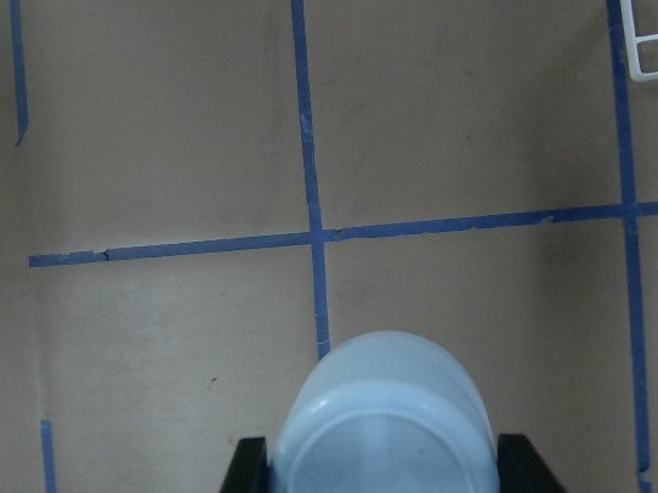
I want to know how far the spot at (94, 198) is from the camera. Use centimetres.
47.8 cm

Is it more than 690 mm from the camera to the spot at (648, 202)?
nope

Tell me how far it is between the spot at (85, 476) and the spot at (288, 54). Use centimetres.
39.4 cm

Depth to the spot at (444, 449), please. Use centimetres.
13.5 cm

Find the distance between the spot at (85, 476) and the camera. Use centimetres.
48.2 cm

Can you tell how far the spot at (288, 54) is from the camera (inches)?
17.9 in

